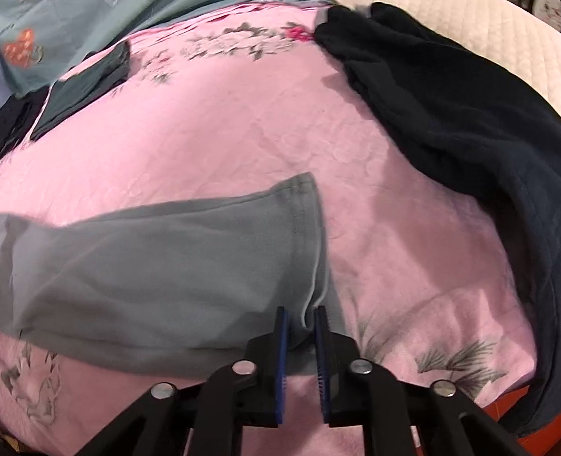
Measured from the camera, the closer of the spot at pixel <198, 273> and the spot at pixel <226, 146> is the spot at pixel <198, 273>.
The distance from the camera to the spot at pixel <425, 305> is 12.3cm.
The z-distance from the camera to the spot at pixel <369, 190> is 18.4cm.
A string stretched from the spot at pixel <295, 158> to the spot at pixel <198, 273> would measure 11.6cm.
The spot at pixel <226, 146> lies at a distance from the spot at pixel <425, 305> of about 20.0cm.
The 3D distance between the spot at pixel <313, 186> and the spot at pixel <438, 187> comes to 9.6cm.
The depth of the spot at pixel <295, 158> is 21.1cm.
